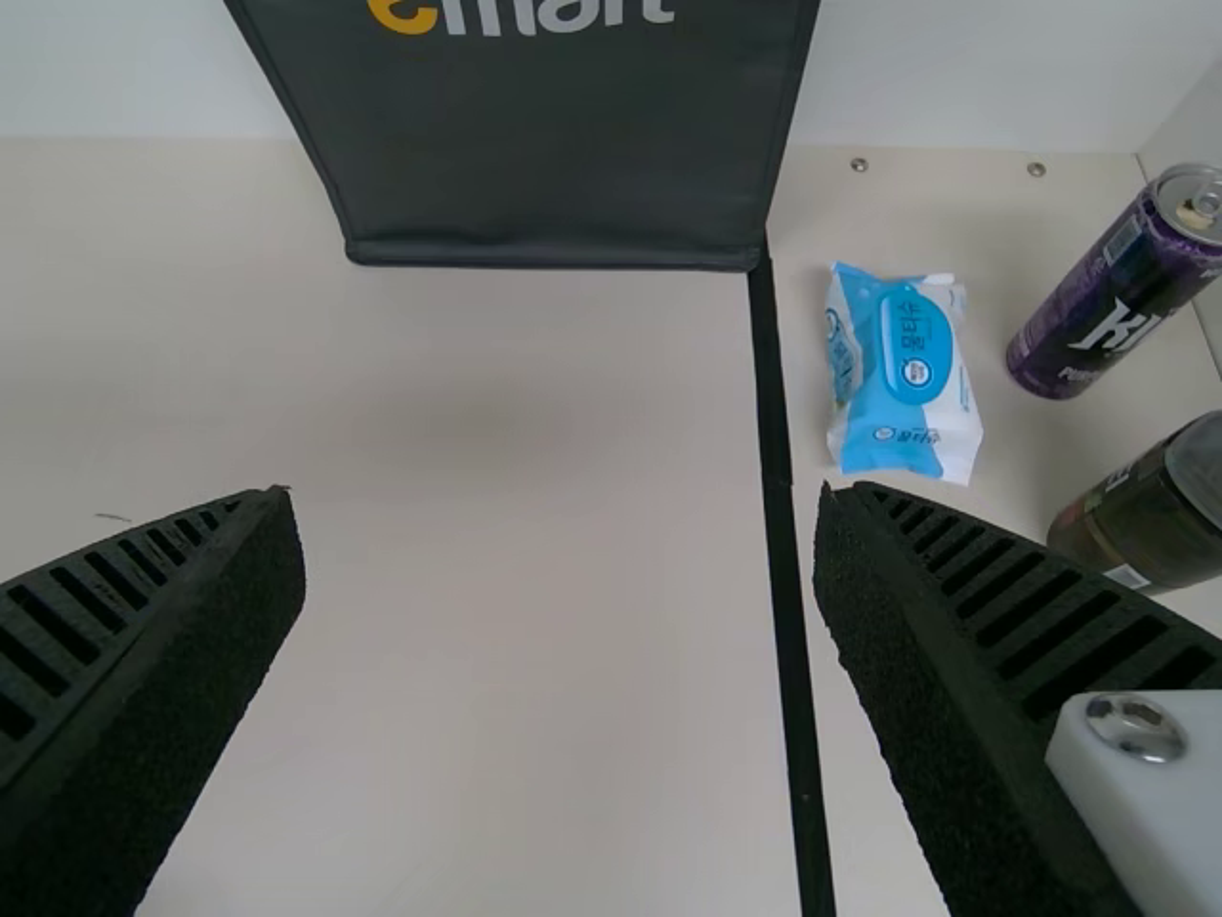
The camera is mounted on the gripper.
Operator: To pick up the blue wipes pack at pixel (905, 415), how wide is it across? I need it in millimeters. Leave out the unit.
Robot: 80
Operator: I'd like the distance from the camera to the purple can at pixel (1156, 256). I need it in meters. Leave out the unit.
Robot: 0.384
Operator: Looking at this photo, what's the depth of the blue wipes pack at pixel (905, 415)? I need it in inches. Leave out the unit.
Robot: 17.3
